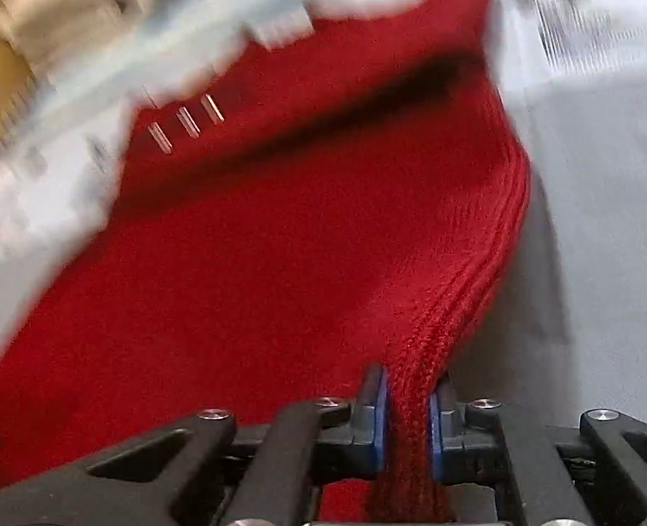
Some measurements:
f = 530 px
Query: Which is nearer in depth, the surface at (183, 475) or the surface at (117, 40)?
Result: the surface at (183, 475)
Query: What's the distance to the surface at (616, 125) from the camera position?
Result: 12.8 inches
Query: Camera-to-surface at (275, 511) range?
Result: 2.5 inches
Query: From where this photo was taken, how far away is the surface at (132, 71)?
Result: 35.8 inches
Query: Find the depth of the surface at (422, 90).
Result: 15.9 inches
